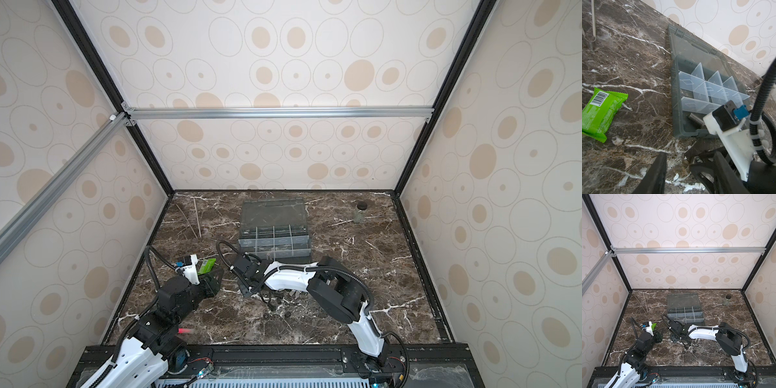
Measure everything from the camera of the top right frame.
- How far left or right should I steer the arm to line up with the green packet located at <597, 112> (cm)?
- left: 13.7 centimetres
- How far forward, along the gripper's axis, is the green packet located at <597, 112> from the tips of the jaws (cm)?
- 7.7 centimetres
